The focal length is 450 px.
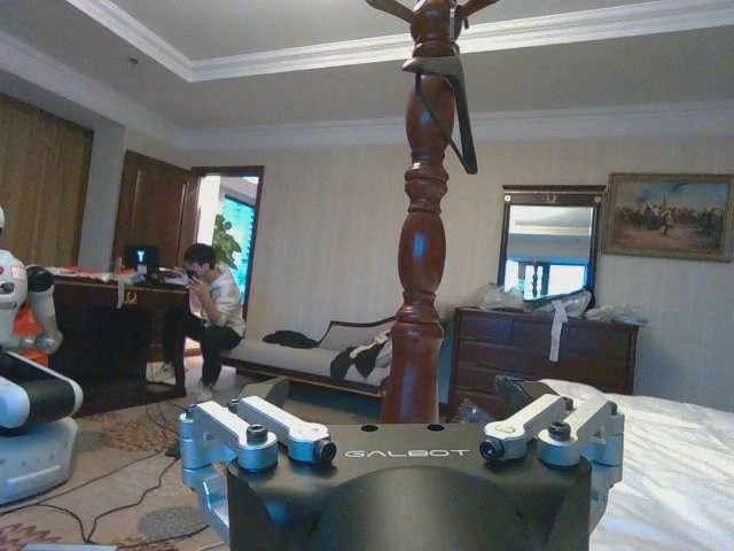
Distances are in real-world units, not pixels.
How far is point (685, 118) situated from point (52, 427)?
420.3cm

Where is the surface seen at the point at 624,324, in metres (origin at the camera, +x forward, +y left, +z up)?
(2.848, -1.627, -0.271)

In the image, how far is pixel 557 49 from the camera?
8.915 feet

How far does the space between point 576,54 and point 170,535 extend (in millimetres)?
3234

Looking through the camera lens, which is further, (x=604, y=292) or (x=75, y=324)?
(x=604, y=292)

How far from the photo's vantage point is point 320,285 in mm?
4206

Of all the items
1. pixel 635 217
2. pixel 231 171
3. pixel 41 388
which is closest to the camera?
pixel 41 388

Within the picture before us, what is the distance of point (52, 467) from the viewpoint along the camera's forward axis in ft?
5.569

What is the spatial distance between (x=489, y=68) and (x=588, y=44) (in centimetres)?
62.3

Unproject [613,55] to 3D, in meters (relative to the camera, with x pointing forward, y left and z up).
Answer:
(2.729, -1.494, 1.378)

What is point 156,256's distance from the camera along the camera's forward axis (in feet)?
10.104

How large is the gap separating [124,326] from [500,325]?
2529mm

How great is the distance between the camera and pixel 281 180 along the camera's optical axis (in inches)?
175.67

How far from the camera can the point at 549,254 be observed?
136.30 inches

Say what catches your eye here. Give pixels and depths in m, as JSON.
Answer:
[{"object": "dark wooden post", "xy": [419, 230], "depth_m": 0.744}]

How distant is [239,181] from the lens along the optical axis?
188.78 inches

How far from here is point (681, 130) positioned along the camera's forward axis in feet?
10.609
